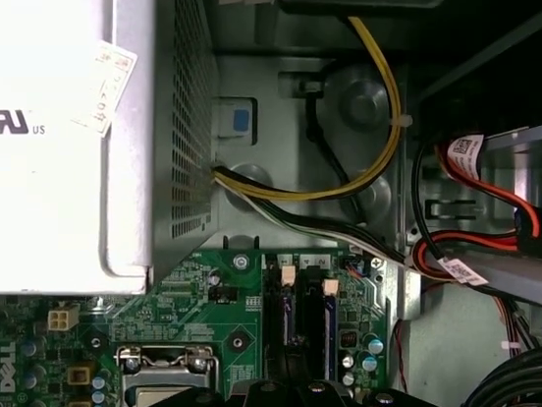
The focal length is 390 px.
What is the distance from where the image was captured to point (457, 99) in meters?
0.185

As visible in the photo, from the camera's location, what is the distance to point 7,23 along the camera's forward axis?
0.209 feet

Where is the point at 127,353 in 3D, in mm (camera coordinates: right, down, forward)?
(-76, 79, 200)

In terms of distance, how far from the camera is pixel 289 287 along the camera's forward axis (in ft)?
0.637

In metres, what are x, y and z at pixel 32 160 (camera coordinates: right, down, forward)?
(-0.040, -0.007, 0.064)

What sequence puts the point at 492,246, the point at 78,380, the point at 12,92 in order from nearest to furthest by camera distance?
the point at 12,92 → the point at 492,246 → the point at 78,380

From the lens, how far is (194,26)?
0.119 meters

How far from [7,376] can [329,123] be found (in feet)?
0.729

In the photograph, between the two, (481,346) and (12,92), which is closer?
(12,92)

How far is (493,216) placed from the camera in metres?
0.223

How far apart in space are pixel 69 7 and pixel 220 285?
0.160m

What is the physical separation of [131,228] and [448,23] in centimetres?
16.5

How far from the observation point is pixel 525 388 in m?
0.159

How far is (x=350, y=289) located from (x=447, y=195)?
0.077m

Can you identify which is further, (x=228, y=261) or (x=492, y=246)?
(x=228, y=261)

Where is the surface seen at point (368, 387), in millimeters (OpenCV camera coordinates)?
(52, 99, 207)

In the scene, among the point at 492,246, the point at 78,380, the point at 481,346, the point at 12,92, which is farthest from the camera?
the point at 481,346

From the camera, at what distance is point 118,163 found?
0.215ft

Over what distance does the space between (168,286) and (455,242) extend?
0.473 feet

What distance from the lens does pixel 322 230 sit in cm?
20.9

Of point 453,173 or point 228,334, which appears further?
point 228,334

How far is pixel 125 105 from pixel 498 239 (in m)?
0.153

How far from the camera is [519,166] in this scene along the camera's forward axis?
0.214 metres
